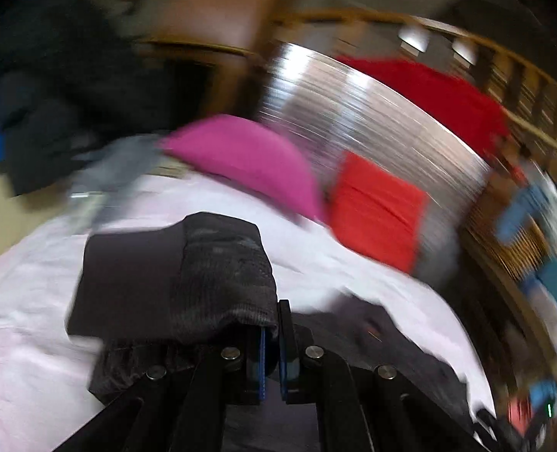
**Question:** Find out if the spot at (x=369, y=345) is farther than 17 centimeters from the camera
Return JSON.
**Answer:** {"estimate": true}

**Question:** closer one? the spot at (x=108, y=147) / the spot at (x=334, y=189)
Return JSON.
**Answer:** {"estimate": "spot at (x=108, y=147)"}

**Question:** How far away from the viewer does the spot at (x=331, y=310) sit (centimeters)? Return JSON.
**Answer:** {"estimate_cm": 40.6}

